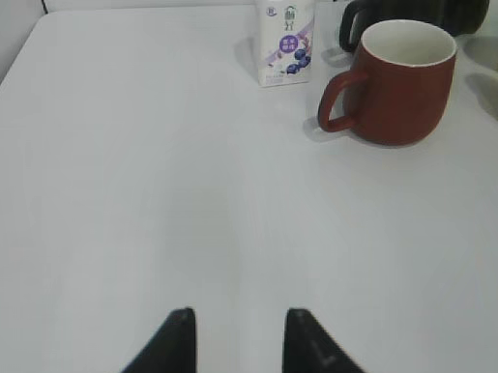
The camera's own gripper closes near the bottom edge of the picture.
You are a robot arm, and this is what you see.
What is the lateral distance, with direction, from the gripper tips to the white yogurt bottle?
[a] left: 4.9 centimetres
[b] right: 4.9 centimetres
[b]
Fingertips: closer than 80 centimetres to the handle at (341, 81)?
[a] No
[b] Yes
[b]
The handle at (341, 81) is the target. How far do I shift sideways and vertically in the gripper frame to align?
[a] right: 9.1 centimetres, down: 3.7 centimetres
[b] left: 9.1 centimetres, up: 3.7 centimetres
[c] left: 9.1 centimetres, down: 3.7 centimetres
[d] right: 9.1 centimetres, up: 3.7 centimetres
[d]
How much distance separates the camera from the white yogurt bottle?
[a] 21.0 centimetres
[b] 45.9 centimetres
[b]
